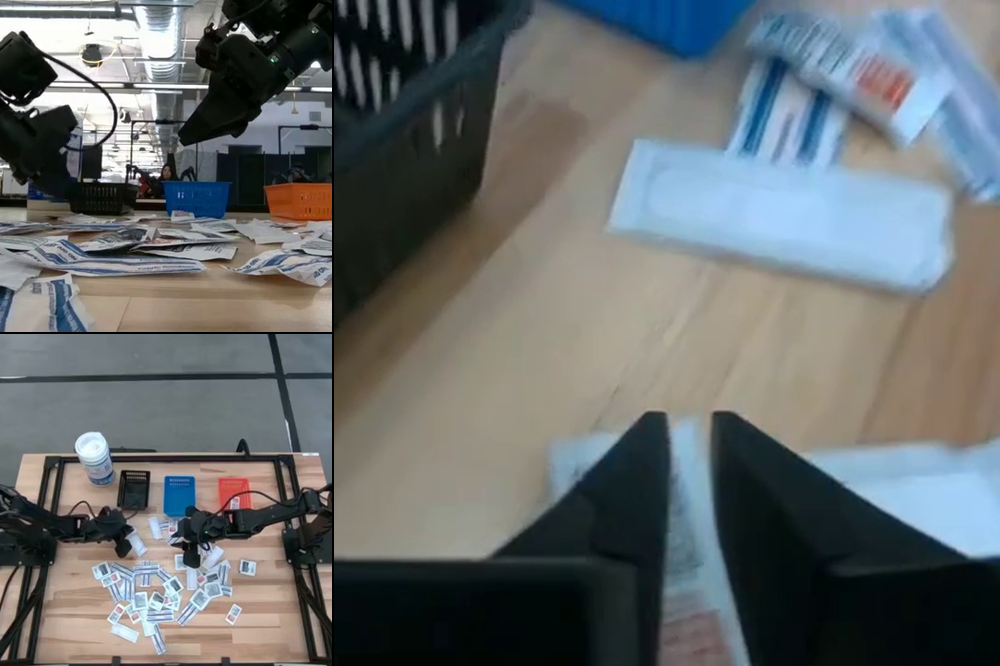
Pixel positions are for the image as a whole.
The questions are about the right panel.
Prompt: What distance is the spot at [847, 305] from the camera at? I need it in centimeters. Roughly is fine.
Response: 16 cm.

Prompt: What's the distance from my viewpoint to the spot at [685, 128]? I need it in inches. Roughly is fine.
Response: 7 in.

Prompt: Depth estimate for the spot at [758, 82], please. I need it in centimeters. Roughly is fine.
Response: 20 cm.

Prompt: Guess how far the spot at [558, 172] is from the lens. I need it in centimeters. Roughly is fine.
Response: 17 cm.

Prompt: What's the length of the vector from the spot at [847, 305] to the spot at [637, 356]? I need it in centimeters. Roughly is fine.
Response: 6 cm.

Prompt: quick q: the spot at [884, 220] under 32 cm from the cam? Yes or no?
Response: Yes.

